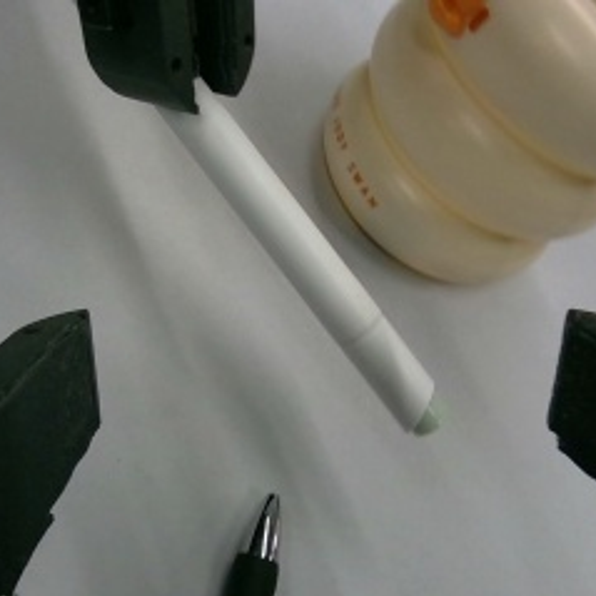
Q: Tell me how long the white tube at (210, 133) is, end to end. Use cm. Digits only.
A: 8.8
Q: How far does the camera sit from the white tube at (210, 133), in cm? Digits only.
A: 11.8
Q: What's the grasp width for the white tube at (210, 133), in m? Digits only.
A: 0.011
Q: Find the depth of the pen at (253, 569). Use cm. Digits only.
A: 12.8
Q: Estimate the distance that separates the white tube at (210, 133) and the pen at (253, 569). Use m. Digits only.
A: 0.101
